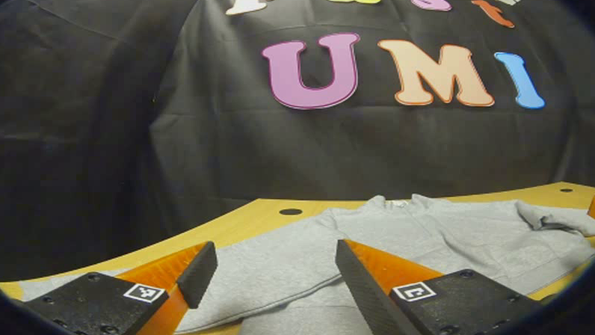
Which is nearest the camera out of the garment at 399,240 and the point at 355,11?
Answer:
the garment at 399,240
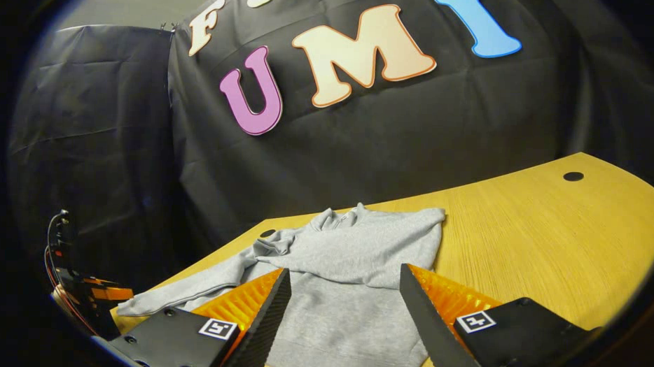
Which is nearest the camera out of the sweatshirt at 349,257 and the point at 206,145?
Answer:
the sweatshirt at 349,257
